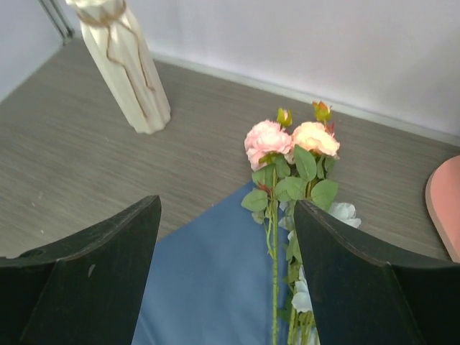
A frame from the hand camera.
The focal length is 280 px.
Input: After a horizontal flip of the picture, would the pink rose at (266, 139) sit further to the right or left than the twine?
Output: left
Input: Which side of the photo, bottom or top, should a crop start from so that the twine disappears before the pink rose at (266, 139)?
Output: top
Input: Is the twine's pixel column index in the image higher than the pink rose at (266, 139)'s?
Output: no
